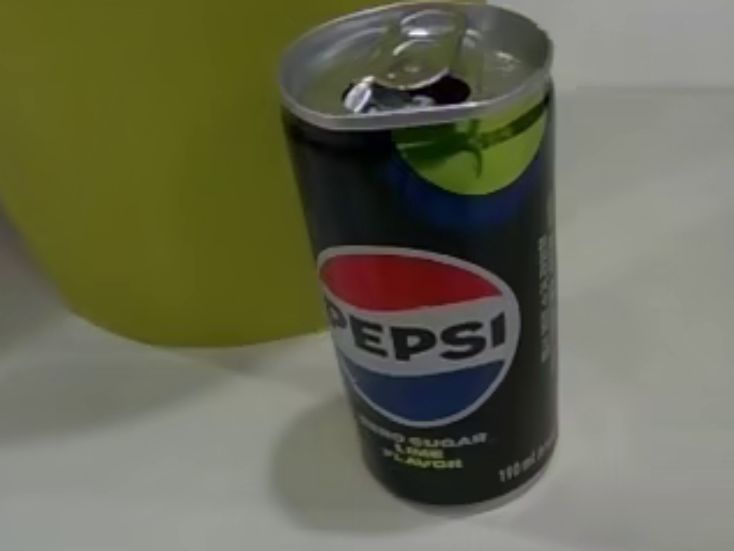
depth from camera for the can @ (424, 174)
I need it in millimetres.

The depth is 158 millimetres.

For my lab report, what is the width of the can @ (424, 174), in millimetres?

Around 49 millimetres across.

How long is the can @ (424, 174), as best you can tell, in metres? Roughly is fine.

Maybe 0.11 metres.

